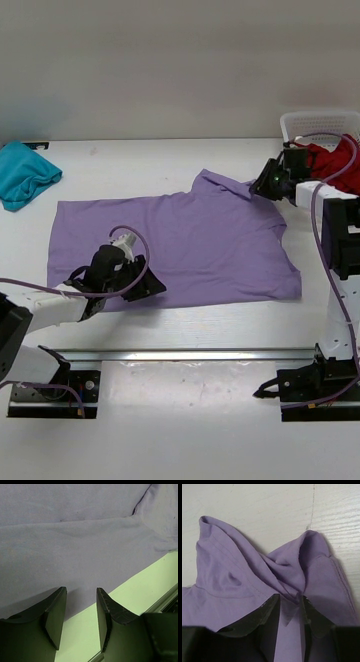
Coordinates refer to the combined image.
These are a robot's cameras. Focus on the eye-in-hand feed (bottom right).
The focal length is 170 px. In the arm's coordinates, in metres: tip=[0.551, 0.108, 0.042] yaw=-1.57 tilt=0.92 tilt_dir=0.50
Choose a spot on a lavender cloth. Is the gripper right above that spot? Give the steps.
Lavender cloth: at (230, 578)
Going straight down, the gripper lands at: (294, 598)
Gap right in the image ≈ -0.095 m
Gap up in the image ≈ 0.011 m
Image right, in the arm's axes = (cos(yaw), sin(yaw)) = (cos(-1.57), sin(-1.57)) = (0.001, -1.000)
Image up, in the arm's axes = (-sin(yaw), cos(yaw)) = (1.000, 0.001)
Move = gap right · image right + gap up · image up = -0.095 · (0.001, -1.000) + 0.011 · (1.000, 0.001) = (0.011, 0.095) m
New position = tip + move = (0.551, 0.108) + (0.011, 0.095) = (0.562, 0.203) m
Length of the move = √(0.011² + 0.095²) = 0.096 m
Lined up (within 0.02 m)? 0.096 ≥ 0.02, so no
